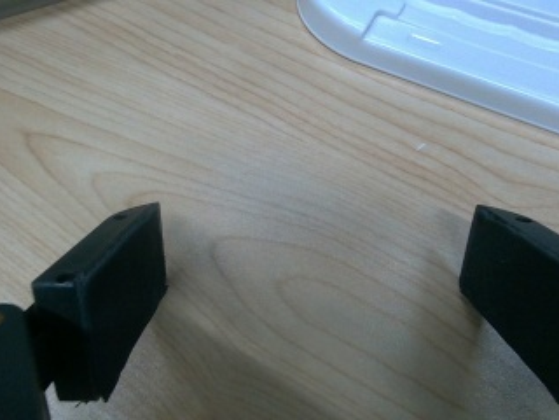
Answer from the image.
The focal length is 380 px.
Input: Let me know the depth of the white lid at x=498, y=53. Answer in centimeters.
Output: 13.1 centimeters
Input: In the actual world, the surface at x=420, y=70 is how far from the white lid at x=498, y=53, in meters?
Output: 0.028 meters
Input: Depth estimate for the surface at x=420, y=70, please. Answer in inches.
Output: 5.2 inches
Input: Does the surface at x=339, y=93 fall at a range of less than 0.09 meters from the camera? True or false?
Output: False
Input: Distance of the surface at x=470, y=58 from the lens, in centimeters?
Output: 13.0 centimeters
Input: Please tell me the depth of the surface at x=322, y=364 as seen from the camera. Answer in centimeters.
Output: 9.2 centimeters
